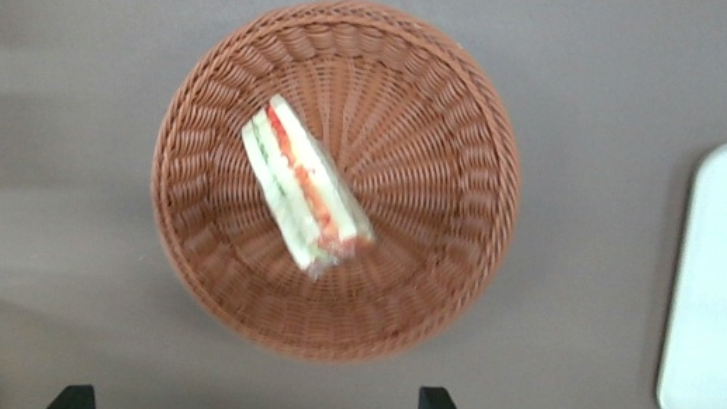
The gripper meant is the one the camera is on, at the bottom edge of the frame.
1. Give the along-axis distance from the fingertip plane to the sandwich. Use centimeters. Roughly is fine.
24 centimetres
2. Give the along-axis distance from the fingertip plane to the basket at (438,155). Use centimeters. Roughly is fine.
31 centimetres
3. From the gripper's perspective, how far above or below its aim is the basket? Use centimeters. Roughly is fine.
6 centimetres up
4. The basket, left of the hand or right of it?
right
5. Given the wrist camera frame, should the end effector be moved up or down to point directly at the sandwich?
up
